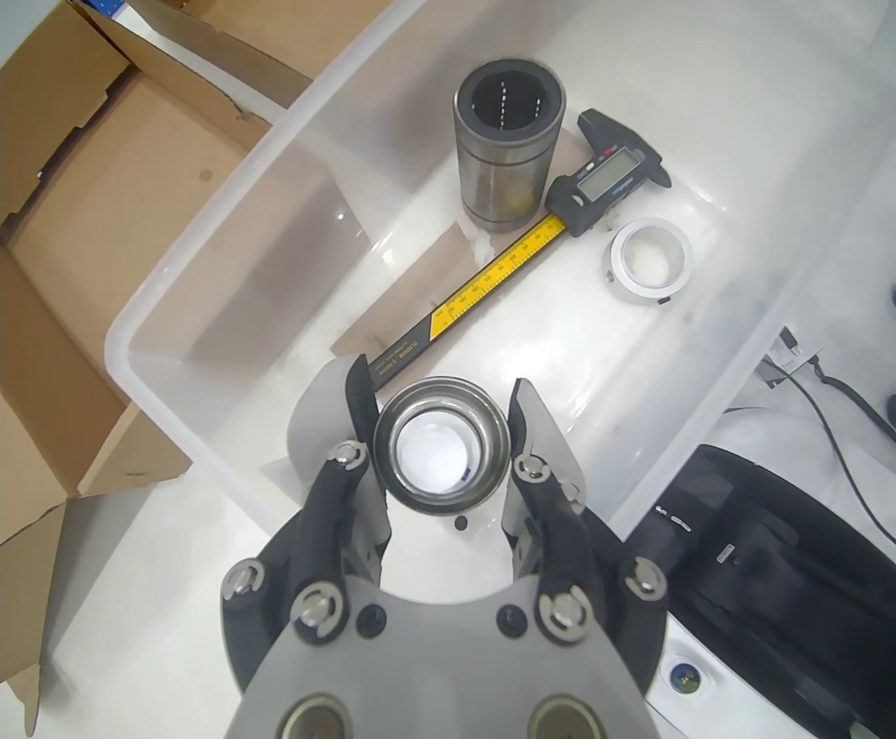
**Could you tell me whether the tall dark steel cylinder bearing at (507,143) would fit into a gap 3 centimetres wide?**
no

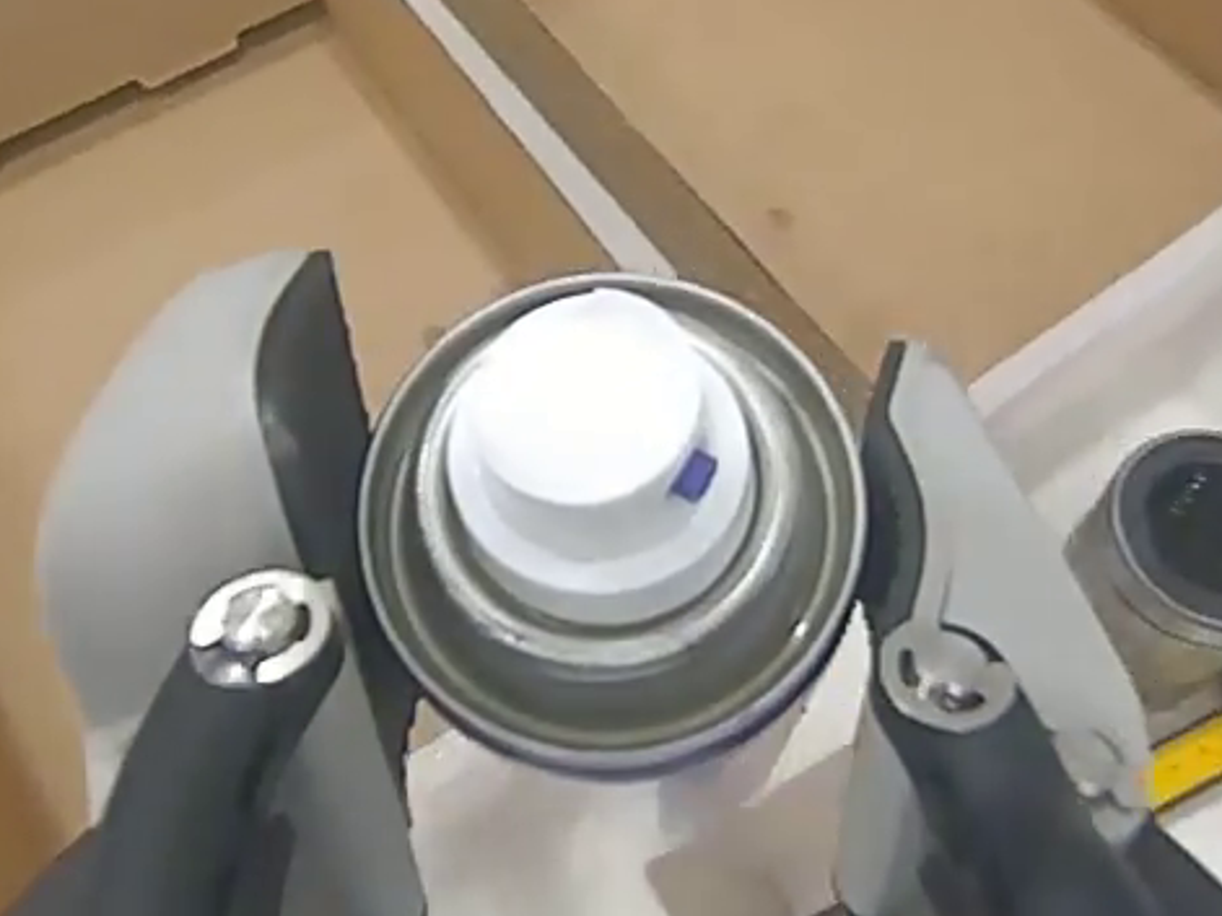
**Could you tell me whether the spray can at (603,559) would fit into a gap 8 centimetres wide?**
yes

